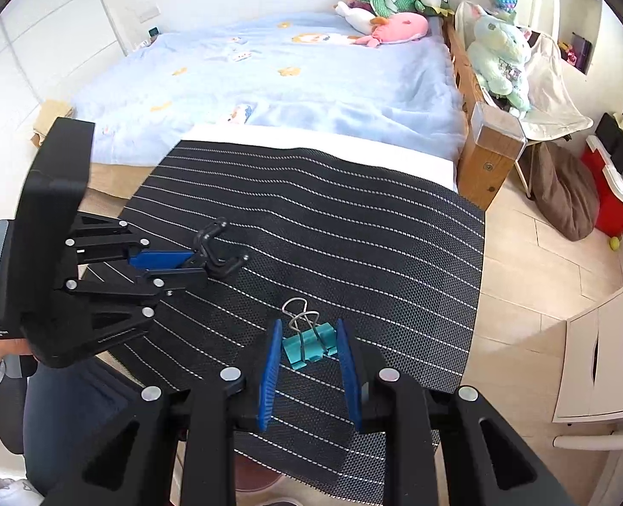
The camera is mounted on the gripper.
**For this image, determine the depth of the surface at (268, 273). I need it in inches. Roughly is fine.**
It's roughly 9 inches from the lens.

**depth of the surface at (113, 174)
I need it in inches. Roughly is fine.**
Roughly 26 inches.

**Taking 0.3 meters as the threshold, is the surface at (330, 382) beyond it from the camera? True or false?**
false

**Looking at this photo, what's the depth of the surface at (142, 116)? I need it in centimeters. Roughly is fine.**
It's 56 centimeters away.

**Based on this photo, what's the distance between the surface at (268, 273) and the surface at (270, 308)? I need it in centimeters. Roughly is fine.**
~3 centimeters

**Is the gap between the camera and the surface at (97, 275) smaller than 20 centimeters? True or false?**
false

